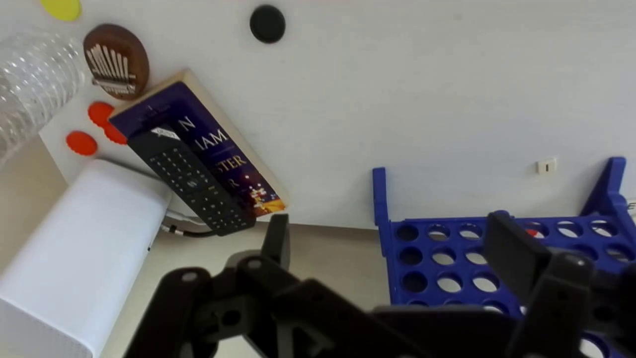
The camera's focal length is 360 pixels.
What depth does the camera see the spot at 490,253 at (mm)? Number only.
155
The spot at 281,50 — depth (mm)? Number only.
346
Depth check: which is nearer the camera, the spot at 550,256 or the spot at 551,331?
spot at 551,331
